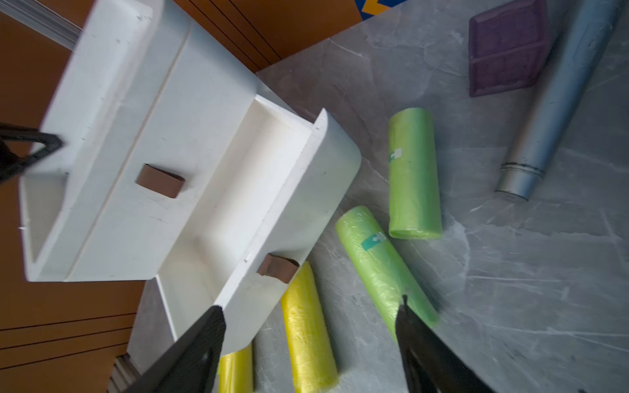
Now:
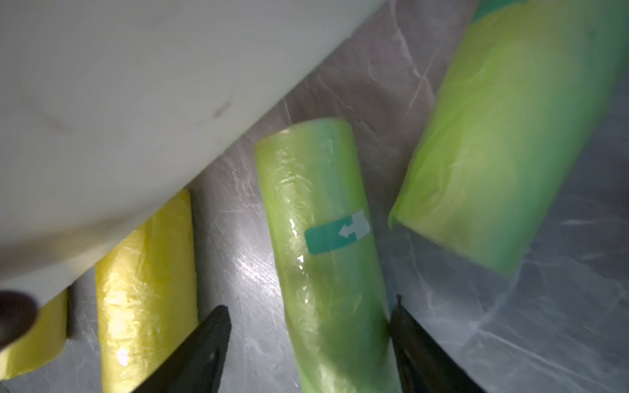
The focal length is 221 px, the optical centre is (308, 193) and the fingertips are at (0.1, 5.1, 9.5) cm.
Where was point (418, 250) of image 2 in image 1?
[419, 248]
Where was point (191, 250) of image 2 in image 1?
[317, 295]
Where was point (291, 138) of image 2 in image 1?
[346, 216]
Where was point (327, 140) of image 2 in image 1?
[358, 212]
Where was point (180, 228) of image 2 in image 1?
[310, 279]
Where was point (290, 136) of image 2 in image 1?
[346, 215]
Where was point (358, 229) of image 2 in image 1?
[380, 238]
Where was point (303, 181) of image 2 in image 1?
[355, 227]
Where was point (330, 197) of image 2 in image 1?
[366, 230]
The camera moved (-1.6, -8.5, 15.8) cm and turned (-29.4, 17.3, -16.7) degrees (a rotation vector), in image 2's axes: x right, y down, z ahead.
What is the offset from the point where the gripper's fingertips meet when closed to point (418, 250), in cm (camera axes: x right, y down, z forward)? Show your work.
Match in image 1: (419, 248)
Lens distortion: small
Without the rotation = (419, 248) rotated by (29.4, -17.3, 16.7) degrees = (341, 151)
Shift in y = 151 - 250 = -99 px
Pixels from centre = 151 - 193 = -42 px
Depth = (focal length × move down - pixels from centre × move ahead) / shift = (221 × (-8.5) - (-42) × 15.8) / (-99) = (-1878.5 - (-663.6)) / (-99) = -1214.9 / (-99) = 12.3 cm
Right of the camera ≈ 6.2 cm
Down from the camera ≈ 3.0 cm
Offset = (right, down, depth) - fingertips = (6.2, 3.0, 12.3) - (0.1, 5.1, 9.5) = (6.1, -2.1, 2.8) cm
Between the fingers? no
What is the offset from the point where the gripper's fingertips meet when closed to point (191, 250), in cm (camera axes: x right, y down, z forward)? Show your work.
Match in image 1: (317, 295)
Lens distortion: small, but non-square pixels can throw off triangulation
Depth ≈ 14.8 cm
Right of the camera ≈ -7.9 cm
Down from the camera ≈ 3.6 cm
Offset = (right, down, depth) - fingertips = (-7.9, 3.6, 14.8) - (0.1, 5.1, 9.5) = (-8.0, -1.5, 5.3) cm
Between the fingers? no
